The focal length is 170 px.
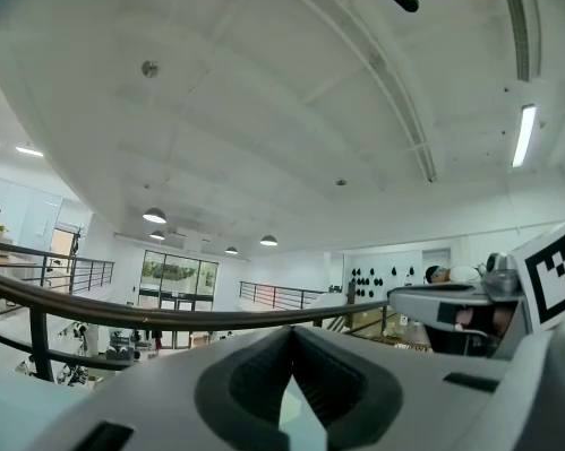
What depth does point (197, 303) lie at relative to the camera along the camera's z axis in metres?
6.456

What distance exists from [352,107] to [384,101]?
470 millimetres

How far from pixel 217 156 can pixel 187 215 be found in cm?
340.5

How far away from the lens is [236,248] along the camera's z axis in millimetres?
7254

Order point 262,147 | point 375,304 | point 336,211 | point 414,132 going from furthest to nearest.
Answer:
point 336,211 > point 262,147 > point 414,132 > point 375,304

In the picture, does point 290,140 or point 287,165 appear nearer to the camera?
point 290,140

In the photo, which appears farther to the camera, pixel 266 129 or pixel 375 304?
pixel 266 129

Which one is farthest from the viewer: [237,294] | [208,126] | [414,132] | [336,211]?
[237,294]

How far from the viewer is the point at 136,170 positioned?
11.780 ft

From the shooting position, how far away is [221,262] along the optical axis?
22.918 ft

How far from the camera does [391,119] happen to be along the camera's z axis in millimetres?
2196

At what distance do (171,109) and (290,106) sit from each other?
6.487 ft

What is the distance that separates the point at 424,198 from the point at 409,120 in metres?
1.857

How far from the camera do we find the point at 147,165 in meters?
3.501

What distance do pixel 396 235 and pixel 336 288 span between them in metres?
2.869

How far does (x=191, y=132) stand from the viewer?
2.880 meters

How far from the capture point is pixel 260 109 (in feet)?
8.058

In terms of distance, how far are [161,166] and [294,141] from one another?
10.445ft

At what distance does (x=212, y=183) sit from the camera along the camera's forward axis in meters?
4.290

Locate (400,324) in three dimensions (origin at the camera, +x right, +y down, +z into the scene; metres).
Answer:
(1.373, 1.133, 1.544)

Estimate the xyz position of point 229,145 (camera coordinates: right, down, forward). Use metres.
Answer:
(-1.053, -1.613, 3.216)

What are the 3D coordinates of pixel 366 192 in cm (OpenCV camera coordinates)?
(215.1, -87.8, 414.7)

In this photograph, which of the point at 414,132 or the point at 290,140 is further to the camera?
the point at 290,140
